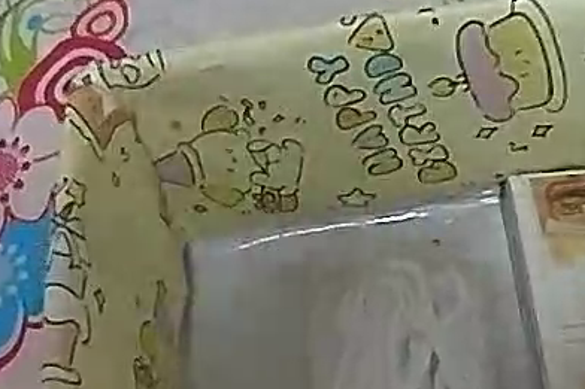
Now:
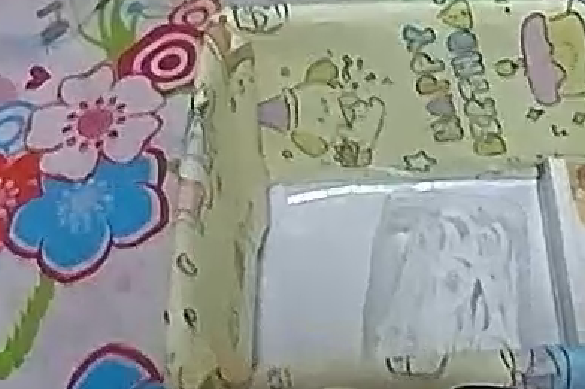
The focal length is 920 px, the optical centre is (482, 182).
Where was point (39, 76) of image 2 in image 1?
out of view
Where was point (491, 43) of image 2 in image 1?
[420, 63]
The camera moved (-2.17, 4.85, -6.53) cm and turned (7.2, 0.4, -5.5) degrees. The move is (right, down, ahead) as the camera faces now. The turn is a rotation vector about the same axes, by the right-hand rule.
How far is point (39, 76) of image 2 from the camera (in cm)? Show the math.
Match in image 1: out of view, so can't triangulate
Depth: about 43.0 cm
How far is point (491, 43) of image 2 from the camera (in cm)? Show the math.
Match in image 1: (420, 63)
Lens distortion: small
With the camera's turn undone = (420, 63) rotated by (-7.2, -0.4, 5.5) degrees = (420, 173)
Disparity in y = 173 - 43 = 130 px
Pixels from centre = 173 - 182 = -9 px
Depth = (focal length * move down - pixels from centre * move ahead) / disparity = (920 * 4.85 - (-9) * (-6.53)) / 130 = (4462 - 58.77) / 130 = 4403.23 / 130 = 33.9 cm
